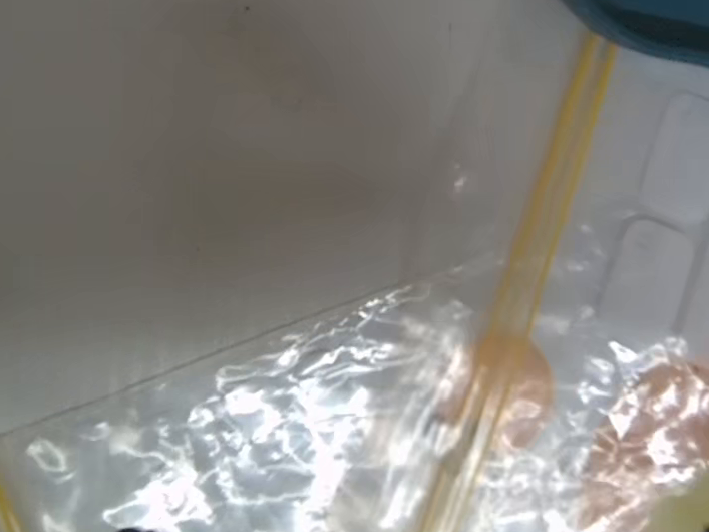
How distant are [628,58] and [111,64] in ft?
0.360

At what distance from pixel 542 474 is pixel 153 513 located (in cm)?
8.8

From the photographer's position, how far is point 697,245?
156 mm

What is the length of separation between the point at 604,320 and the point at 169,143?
0.105 metres

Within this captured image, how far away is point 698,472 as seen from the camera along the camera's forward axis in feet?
0.558

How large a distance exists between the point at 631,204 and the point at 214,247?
95mm

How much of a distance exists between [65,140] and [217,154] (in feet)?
0.092

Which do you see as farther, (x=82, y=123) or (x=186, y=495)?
(x=186, y=495)

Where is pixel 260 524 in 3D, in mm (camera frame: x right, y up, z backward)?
(-20, -52, -159)

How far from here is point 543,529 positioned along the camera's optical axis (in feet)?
0.553

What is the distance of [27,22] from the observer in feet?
0.421

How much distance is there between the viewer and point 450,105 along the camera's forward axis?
14.1 centimetres

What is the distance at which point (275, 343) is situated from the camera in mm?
149

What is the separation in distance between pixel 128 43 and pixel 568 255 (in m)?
0.103

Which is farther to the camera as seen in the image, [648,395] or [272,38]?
[648,395]

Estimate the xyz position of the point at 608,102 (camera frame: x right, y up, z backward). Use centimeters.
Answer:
(5.8, 3.5, -14.6)

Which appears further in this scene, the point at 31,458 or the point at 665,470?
the point at 665,470

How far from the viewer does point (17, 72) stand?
0.130m

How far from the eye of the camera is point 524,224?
0.150 meters

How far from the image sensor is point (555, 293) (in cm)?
15.5

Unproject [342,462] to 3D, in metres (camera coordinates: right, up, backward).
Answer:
(-0.002, -0.040, -0.158)
